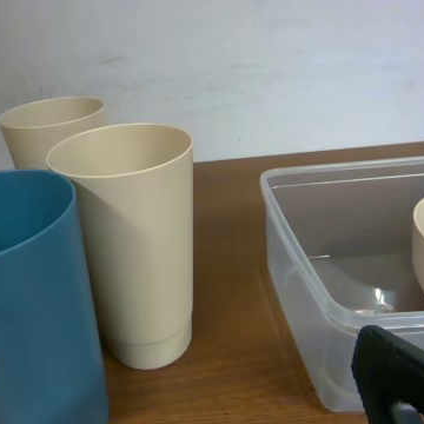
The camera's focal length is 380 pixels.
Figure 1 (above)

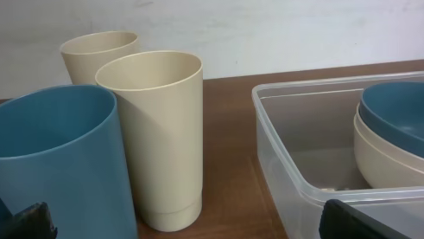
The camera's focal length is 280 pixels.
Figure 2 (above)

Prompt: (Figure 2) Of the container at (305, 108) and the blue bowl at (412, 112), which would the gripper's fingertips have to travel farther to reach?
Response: The blue bowl

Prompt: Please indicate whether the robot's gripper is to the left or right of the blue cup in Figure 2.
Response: Right

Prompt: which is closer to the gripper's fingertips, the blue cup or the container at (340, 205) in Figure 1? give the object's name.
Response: The blue cup

